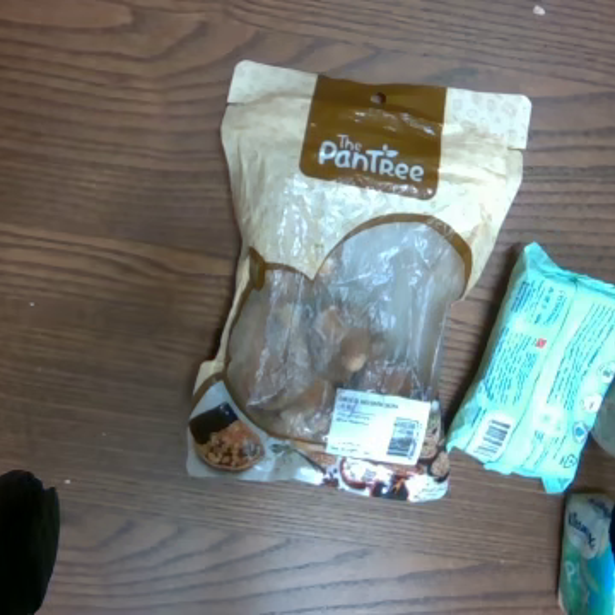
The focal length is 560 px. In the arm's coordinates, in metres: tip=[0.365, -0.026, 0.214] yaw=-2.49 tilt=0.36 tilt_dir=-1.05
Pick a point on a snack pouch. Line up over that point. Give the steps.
Snack pouch: at (376, 168)
Spot straight below the gripper: (297, 337)
Offset right in the picture ≈ 0.038 m
Offset up in the picture ≈ 0.085 m
Picture right, in the arm's axes = (cos(yaw), sin(yaw)) = (cos(-2.49), sin(-2.49)) = (-0.795, -0.606)
Picture up, in the arm's axes = (-sin(yaw), cos(yaw)) = (0.606, -0.795)
Move = offset right × picture right + offset up × picture up = 0.038 × (-0.795, -0.606) + 0.085 × (0.606, -0.795) = (0.021, -0.091) m
New position = tip + move = (0.365, -0.026) + (0.021, -0.091) = (0.386, -0.117) m
Distance to move = √(0.021² + (-0.091)²) = 0.093 m
Lined up before the move (within 0.02 m)? 0.093 ≥ 0.02, so no
